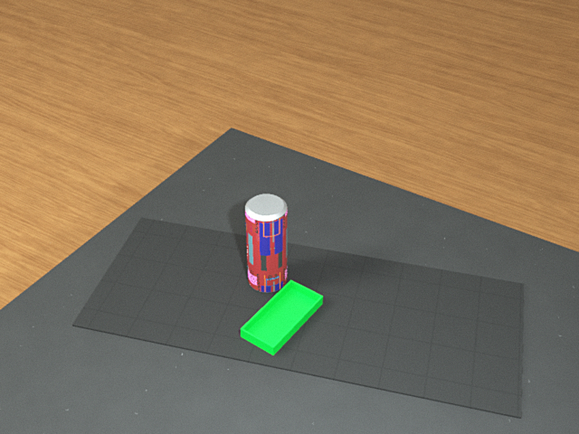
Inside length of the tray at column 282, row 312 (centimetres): 10
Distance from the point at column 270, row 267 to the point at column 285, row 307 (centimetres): 6
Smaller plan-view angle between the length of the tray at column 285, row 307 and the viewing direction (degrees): 36
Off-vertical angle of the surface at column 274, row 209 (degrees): 89
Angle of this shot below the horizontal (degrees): 40
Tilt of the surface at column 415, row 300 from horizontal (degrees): 0
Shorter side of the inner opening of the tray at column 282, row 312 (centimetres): 5
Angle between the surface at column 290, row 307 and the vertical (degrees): 90
